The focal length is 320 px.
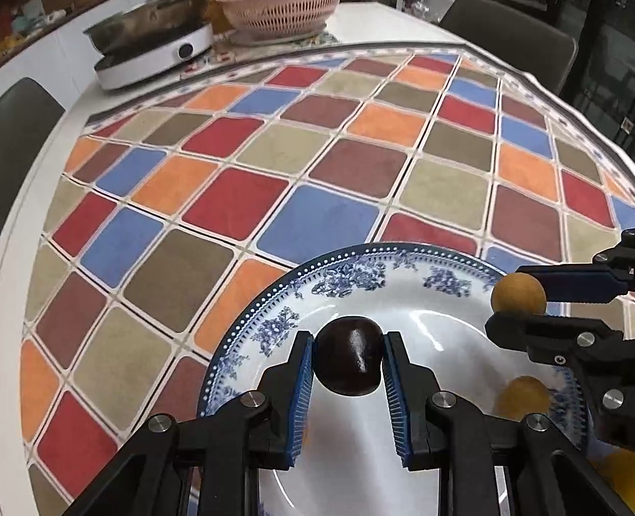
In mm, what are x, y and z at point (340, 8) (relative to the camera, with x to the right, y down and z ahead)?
(44, -711, 688)

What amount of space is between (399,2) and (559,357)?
82.37 inches

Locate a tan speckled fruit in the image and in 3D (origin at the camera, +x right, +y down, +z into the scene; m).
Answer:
[519,292], at (0.083, 0.014, 0.110)

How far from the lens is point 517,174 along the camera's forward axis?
9.76 inches

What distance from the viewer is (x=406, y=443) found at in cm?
6.4

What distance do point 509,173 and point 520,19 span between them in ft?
1.752

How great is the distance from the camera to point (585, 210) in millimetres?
221

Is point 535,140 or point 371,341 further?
point 535,140

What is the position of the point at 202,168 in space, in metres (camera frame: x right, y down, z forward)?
(-0.107, -0.082, 0.270)

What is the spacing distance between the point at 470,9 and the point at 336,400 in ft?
2.748

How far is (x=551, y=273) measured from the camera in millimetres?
111

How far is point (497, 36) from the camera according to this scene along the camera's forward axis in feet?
1.557

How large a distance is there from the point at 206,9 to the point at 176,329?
23.46 inches

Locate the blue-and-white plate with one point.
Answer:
(300, 292)

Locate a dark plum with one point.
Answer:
(350, 361)

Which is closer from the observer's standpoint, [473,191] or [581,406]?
[581,406]

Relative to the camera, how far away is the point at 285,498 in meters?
0.121

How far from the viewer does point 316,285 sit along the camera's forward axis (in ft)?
0.594

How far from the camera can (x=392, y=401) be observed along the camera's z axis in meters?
0.088

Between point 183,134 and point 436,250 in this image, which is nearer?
point 436,250
